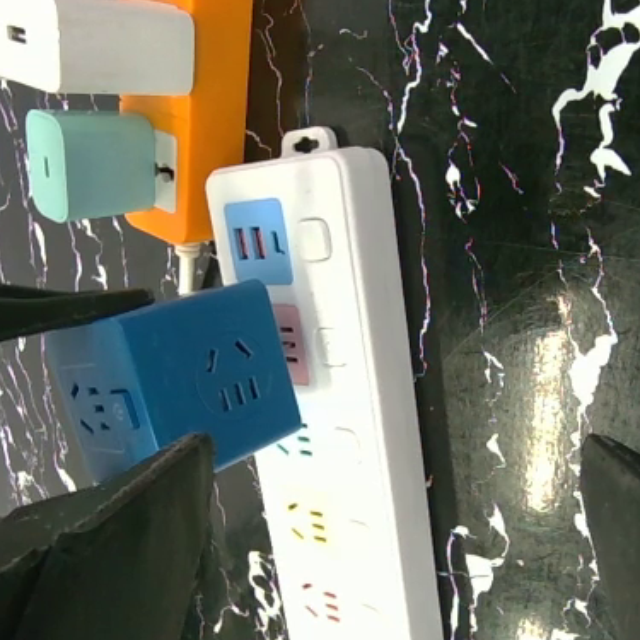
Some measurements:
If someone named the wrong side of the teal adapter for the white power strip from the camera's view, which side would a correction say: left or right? Right.
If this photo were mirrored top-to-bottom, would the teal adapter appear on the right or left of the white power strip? Left.
